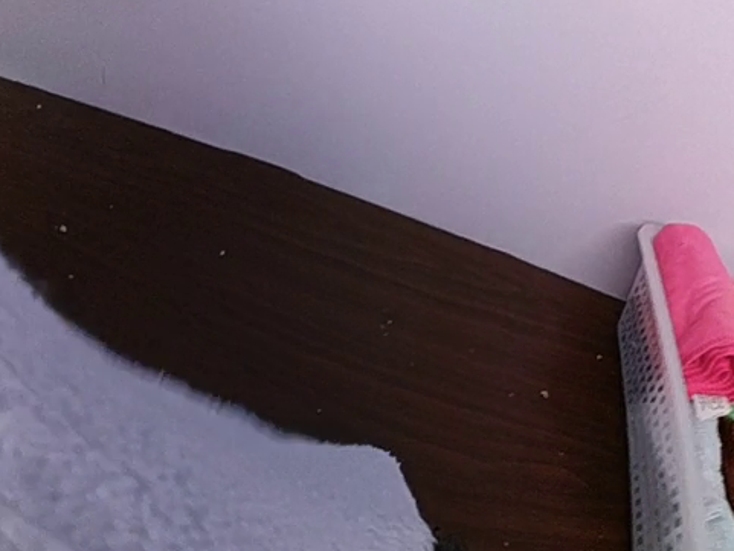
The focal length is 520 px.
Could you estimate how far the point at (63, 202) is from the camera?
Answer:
15.5 in
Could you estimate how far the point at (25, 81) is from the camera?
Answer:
19.8 in
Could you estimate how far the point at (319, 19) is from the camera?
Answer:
15.9 in
